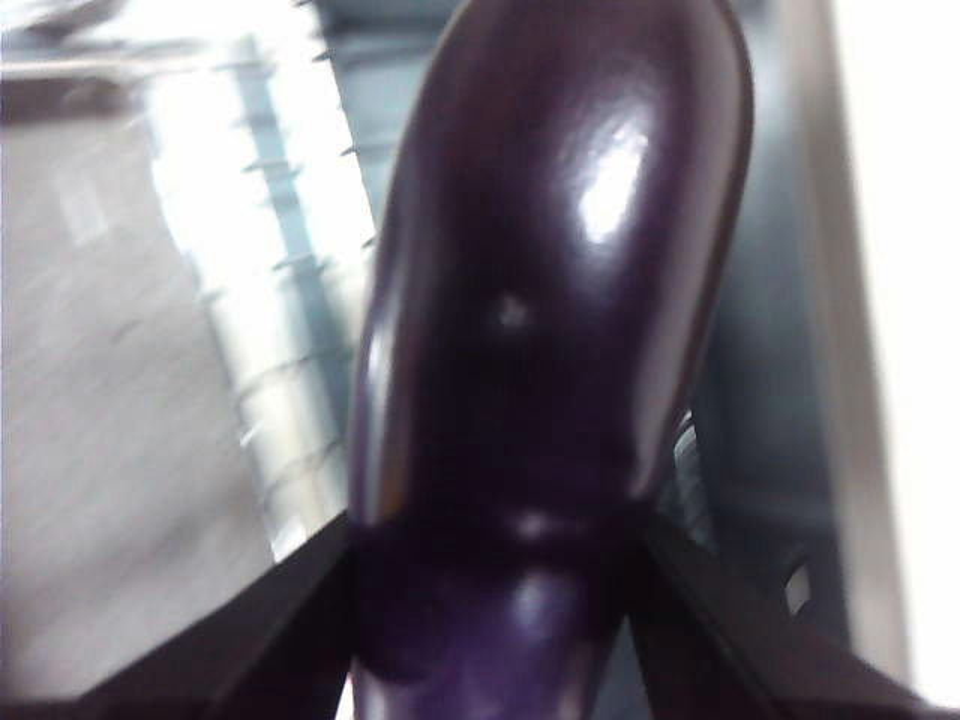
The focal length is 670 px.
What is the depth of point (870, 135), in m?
0.218
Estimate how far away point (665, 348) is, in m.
0.083
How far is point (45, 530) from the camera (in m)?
0.196
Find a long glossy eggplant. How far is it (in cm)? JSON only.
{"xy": [564, 195], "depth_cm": 7.5}
